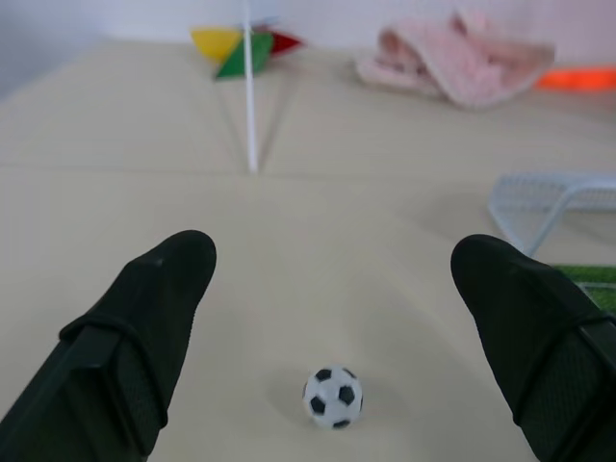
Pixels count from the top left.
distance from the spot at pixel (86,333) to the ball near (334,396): 112 mm
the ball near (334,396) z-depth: 150 mm
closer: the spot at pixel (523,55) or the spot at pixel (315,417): the spot at pixel (315,417)
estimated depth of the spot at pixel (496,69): 432 mm
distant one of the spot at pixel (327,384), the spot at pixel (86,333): the spot at pixel (327,384)
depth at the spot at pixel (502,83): 426 mm
